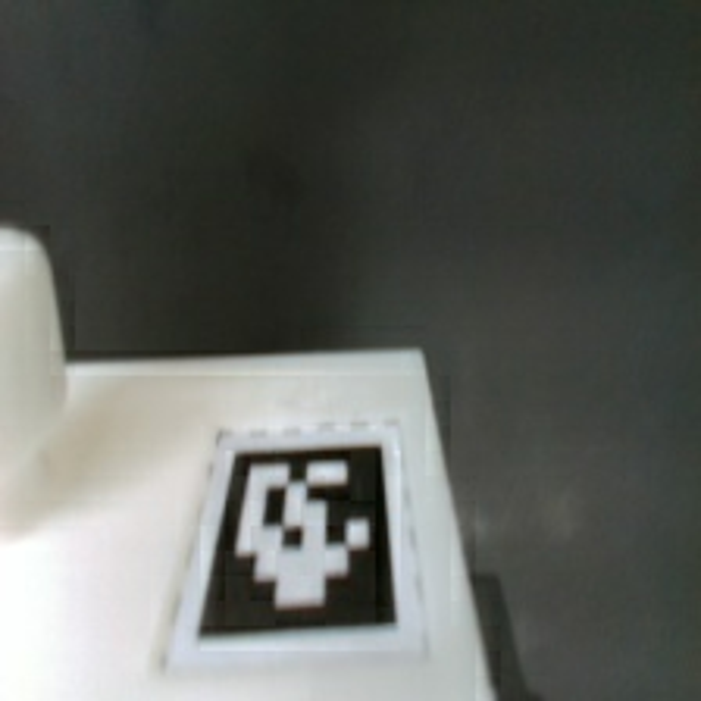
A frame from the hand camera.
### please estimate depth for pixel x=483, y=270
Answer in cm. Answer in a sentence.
The distance from the camera to pixel x=483, y=270 is 14.1cm.

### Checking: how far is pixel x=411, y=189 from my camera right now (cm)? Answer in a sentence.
From the lens, pixel x=411, y=189 is about 13.6cm away.

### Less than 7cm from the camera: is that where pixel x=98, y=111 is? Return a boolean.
false

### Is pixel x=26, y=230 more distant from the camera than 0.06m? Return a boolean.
true

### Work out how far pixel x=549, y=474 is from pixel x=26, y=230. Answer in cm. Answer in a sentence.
The direct distance between pixel x=549, y=474 and pixel x=26, y=230 works out to 15.7cm.

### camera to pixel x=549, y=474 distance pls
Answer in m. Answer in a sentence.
Looking through the camera, pixel x=549, y=474 is about 0.155m away.

